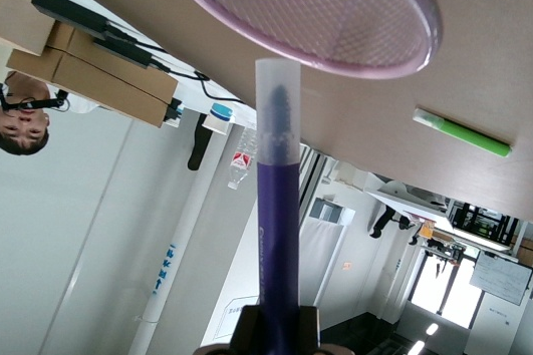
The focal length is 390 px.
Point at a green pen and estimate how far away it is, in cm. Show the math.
Location: (426, 117)
Edge pixels: (414, 112), (509, 152)
Apparent size = sqrt((509 - 414)^2 + (152 - 112)^2) = 103 px
True size ≈ 12.8 cm
Distance = focal length * true size / apparent size = 390 * 12.8 / 103 = 48.5 cm
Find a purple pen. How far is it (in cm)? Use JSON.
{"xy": [276, 74], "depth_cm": 12.4}
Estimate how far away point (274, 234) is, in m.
0.133
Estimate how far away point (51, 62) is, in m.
0.765
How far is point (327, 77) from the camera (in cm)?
49.0
